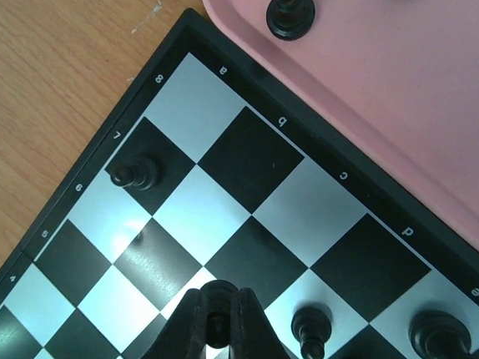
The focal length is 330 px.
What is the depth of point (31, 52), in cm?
17.1
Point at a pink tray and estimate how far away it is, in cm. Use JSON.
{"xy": [386, 64], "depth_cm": 13.0}
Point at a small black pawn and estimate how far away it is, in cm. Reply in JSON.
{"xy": [292, 8], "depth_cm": 12.0}
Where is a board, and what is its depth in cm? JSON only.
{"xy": [265, 204], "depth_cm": 13.4}
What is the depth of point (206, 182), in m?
0.139
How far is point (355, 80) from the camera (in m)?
0.133
